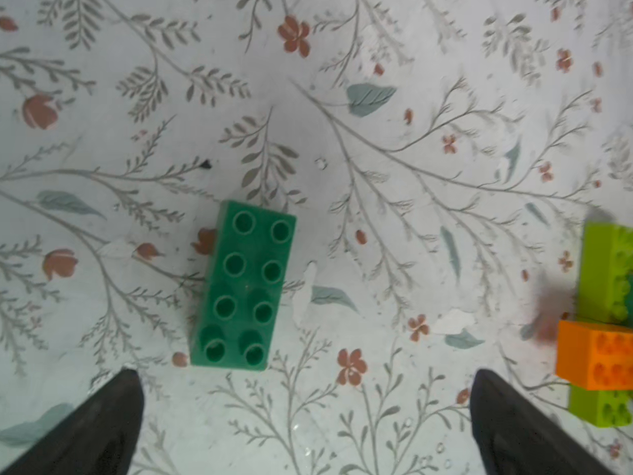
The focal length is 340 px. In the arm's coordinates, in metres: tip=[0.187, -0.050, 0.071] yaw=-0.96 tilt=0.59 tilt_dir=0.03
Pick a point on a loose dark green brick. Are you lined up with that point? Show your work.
Loose dark green brick: pixel (244, 286)
Going straight down, the gripper lands at: (271, 327)
Offset right in the picture ≈ -0.011 m
Offset up in the picture ≈ 0.016 m
Picture right, in the arm's axes = (cos(yaw), sin(yaw)) = (cos(-0.96), sin(-0.96)) = (0.574, -0.819)
Picture up, in the arm's axes = (-sin(yaw), cos(yaw)) = (0.819, 0.574)
Move = offset right × picture right + offset up × picture up = -0.011 × (0.574, -0.819) + 0.016 × (0.819, 0.574) = (0.007, 0.018) m
Target = tip + move = (0.187, -0.050) + (0.007, 0.018) = (0.194, -0.032) m
Length of the move = √(0.007² + 0.018²) = 0.019 m
Lined up (within 0.02 m)? 0.019 < 0.02, so yes
